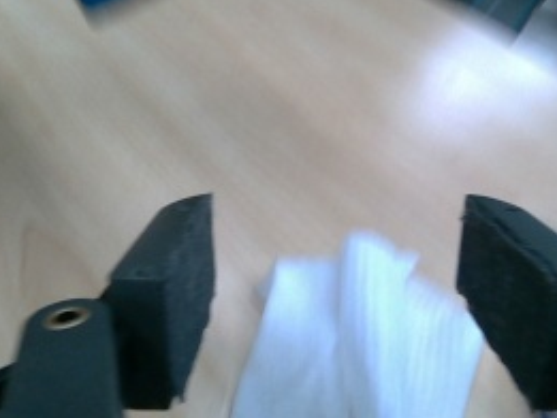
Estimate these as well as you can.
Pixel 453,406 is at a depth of 6.4 inches.
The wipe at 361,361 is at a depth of 6.6 inches.
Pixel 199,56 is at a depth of 11.7 inches.
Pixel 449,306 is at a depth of 7.6 inches.
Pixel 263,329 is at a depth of 6.7 inches.
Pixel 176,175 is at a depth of 8.5 inches.
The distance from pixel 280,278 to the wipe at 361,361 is 1.7 inches.
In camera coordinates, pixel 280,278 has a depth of 7.3 inches.
